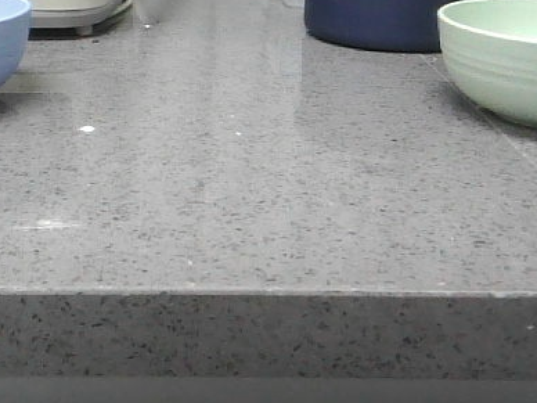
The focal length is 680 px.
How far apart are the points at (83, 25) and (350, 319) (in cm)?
42.3
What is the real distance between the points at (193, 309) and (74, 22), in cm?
39.6
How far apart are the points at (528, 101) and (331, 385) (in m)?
0.189
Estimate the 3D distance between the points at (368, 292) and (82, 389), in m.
0.128
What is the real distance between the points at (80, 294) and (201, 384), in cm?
7.2
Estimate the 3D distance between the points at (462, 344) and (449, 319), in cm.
1.2
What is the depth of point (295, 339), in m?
0.251
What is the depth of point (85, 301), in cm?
24.5
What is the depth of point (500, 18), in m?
0.456
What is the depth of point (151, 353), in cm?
25.4
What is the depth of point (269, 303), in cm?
24.5
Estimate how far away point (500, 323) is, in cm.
24.8
